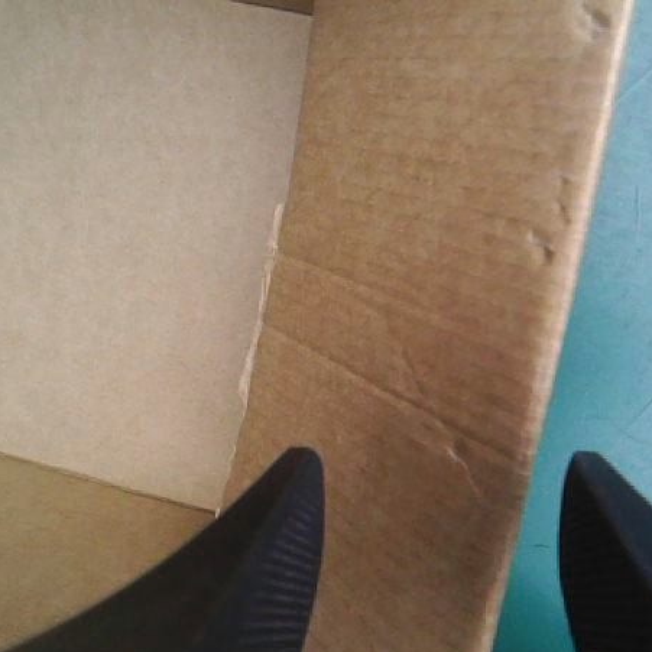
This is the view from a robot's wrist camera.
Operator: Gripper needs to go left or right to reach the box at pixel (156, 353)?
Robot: I'm going with left.
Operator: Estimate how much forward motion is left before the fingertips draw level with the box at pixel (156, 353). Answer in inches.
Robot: Roughly 5.0 in.
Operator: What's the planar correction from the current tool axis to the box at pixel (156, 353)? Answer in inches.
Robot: You'd move 3.9 in to the left and 1.1 in down.
